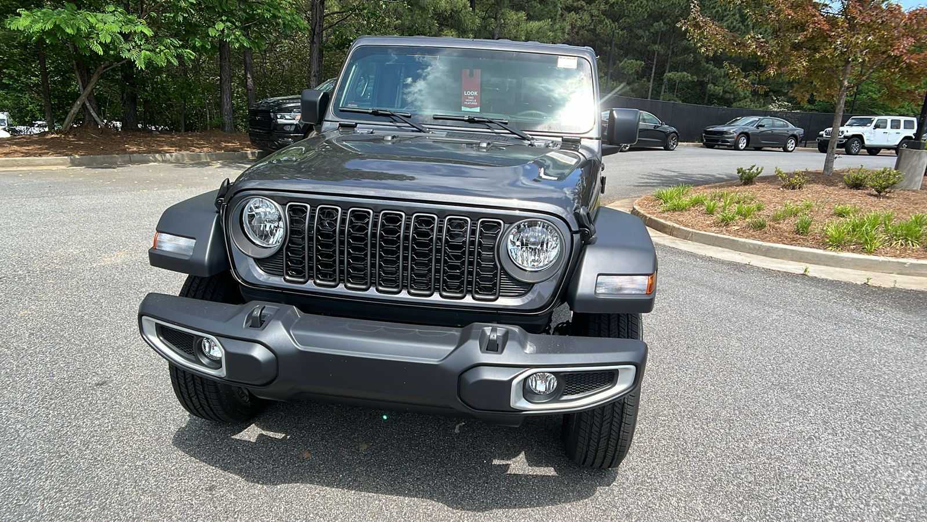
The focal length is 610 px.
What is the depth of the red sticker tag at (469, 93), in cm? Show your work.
Opposite edges: (471, 69), (470, 111)
True size ≈ 24.1 cm
Size in pixels = √((471 - 470)² + (111 - 69)²) = 42 px
Depth = focal length × true size / size in pixels = 610 × 24.1 / 42 = 350.0 cm
